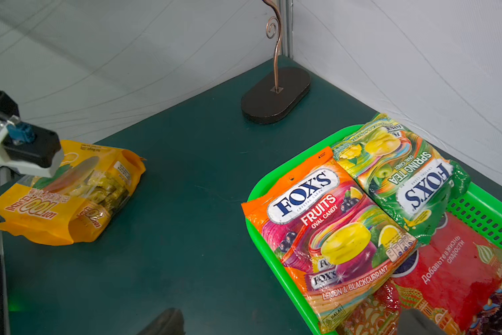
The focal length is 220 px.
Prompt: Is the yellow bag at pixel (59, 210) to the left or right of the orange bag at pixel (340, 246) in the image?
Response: Left

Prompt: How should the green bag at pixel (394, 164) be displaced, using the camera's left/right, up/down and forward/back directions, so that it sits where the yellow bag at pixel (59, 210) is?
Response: 48.7 centimeters to the left, then 5.8 centimeters down, then 5.6 centimeters forward

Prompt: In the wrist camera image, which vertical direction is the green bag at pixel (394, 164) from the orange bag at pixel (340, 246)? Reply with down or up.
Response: Up

